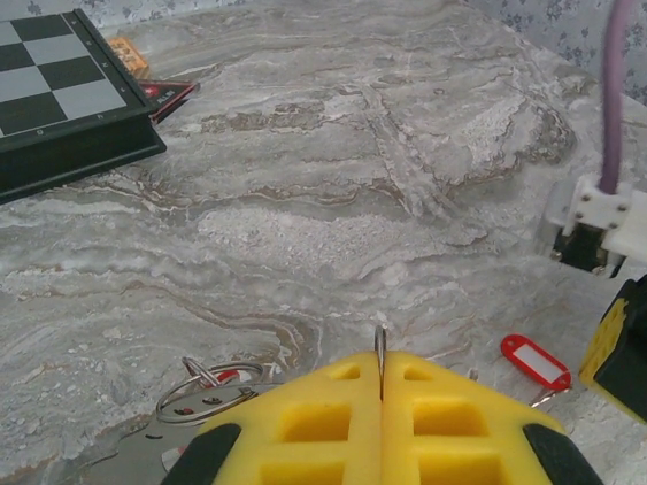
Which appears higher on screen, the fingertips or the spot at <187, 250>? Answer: The spot at <187, 250>.
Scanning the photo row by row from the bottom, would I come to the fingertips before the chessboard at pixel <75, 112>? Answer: Yes.
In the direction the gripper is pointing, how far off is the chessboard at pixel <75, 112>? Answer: 0.260 m.
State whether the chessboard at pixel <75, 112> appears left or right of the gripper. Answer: Left.
